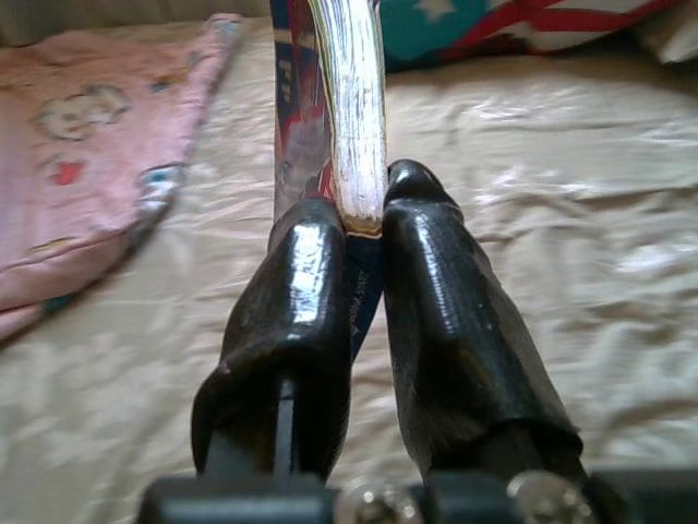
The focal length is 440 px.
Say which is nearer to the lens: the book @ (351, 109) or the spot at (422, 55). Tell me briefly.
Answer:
The book @ (351, 109) is closer to the camera.
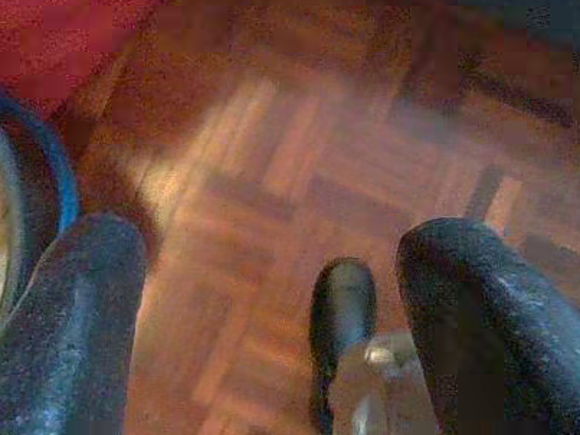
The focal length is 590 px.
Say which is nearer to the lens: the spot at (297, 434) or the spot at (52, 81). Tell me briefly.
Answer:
The spot at (52, 81) is closer to the camera.
